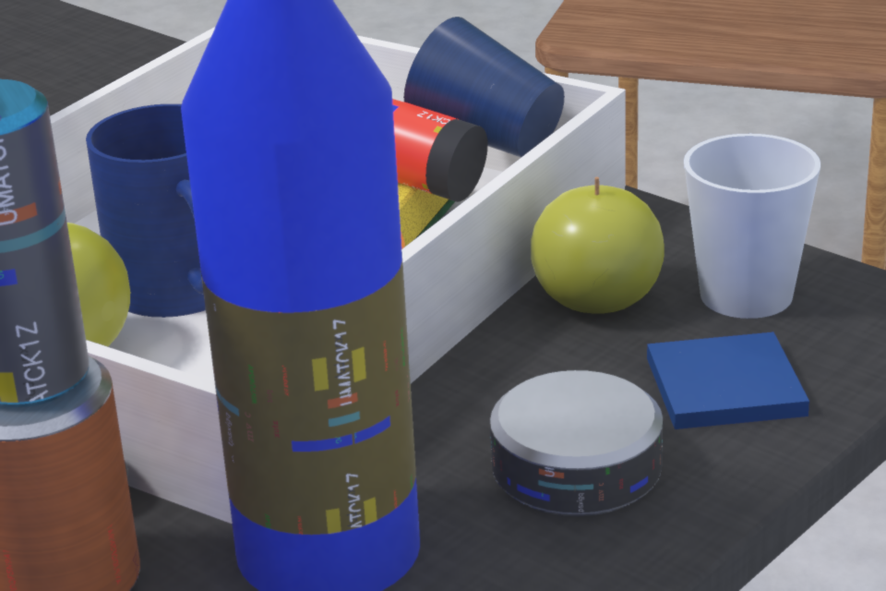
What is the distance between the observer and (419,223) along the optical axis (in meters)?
1.145

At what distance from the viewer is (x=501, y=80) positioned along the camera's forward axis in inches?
44.18

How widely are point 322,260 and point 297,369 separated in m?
0.053

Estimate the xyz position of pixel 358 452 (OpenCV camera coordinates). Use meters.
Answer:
(-0.037, 0.069, 0.824)

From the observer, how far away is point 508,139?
112.6 cm

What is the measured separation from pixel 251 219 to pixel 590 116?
1.350 feet

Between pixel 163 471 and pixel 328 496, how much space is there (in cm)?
13.1

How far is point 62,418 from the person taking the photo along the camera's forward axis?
2.637ft

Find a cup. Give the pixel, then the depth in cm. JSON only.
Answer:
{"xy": [484, 87], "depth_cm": 112.3}

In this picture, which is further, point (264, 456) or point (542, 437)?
point (542, 437)

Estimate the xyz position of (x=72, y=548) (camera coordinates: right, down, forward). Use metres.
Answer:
(-0.164, 0.112, 0.831)

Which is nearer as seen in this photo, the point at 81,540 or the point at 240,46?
the point at 240,46

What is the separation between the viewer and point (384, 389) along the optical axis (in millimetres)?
820

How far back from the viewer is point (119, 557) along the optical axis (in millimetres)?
853

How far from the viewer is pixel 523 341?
105.3 cm

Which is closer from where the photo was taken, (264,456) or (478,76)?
(264,456)

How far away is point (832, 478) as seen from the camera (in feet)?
3.090

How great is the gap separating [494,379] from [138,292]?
21.8 cm
